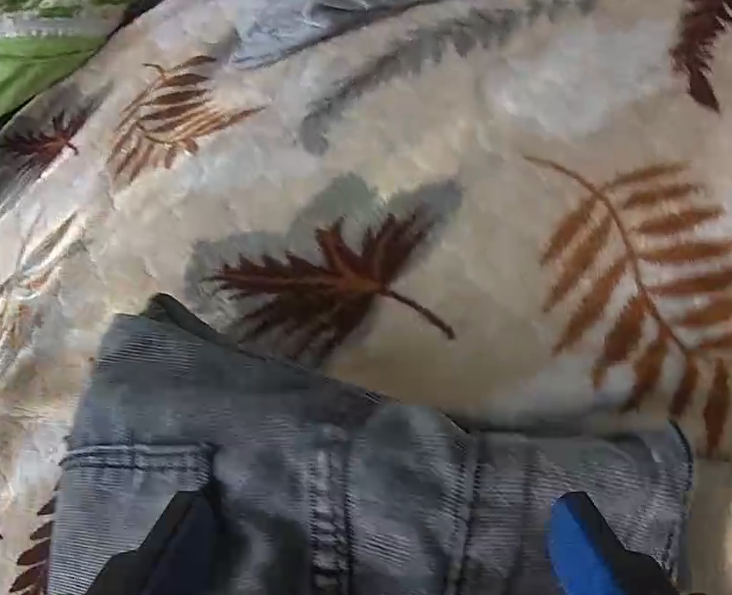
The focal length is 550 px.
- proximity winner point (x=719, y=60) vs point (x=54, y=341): Point (x=719, y=60)
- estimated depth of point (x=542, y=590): 12.8 cm
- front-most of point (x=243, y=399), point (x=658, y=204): Point (x=243, y=399)
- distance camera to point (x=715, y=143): 23.4 cm
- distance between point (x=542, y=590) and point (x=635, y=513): 3.5 cm
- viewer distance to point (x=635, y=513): 13.4 cm
